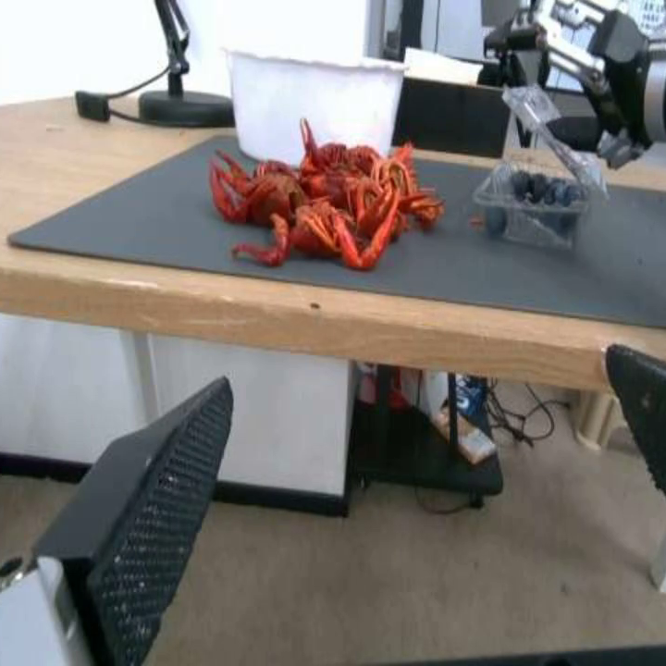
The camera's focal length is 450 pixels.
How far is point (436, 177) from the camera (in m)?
0.555
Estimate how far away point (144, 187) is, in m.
0.405
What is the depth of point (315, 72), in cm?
45.6
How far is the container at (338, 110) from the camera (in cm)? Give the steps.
Actual size ≈ 18.7 cm
Edge pixels: (233, 105), (396, 114)
Size in pixels = √((396 - 233)² + (114 - 105)²) = 163 px
Distance from the camera = focal length · actual size / size in pixels = 450 · 18.7 / 163 = 51.6 cm
